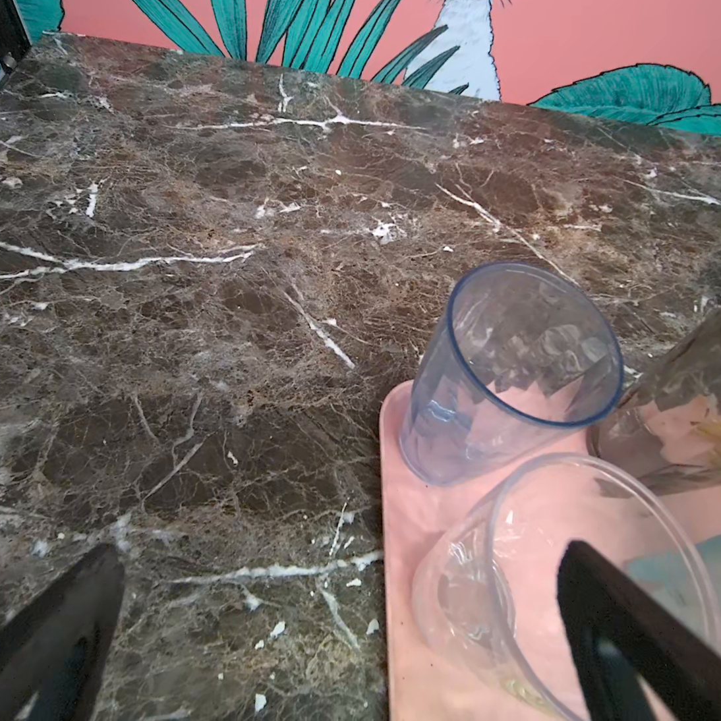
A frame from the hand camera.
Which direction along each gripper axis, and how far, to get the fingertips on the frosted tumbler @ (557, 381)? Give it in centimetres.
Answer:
Move the gripper 11.9cm right, 4.7cm down and 13.0cm forward.
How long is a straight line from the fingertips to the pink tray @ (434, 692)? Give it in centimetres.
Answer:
21.5cm in a straight line.
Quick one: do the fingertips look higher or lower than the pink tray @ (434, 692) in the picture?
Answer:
In the picture, the fingertips appear higher than the pink tray @ (434, 692).
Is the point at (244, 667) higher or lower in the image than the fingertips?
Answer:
In the image, the point at (244, 667) appears lower than the fingertips.
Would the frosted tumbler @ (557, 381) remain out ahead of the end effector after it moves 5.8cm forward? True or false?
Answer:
true
